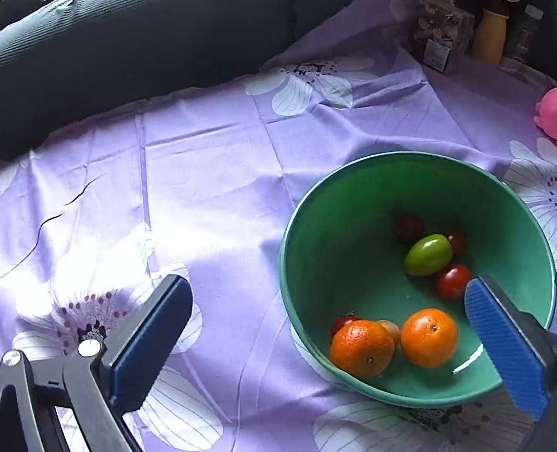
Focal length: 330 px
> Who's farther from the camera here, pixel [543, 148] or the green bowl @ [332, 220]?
pixel [543, 148]
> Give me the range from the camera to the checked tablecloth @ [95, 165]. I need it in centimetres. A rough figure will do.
not in view
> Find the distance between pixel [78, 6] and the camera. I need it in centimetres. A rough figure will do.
40 cm
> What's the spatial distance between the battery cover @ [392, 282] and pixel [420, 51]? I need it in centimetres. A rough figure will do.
no battery cover in this image
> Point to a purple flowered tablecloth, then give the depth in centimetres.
[204, 167], 39 cm
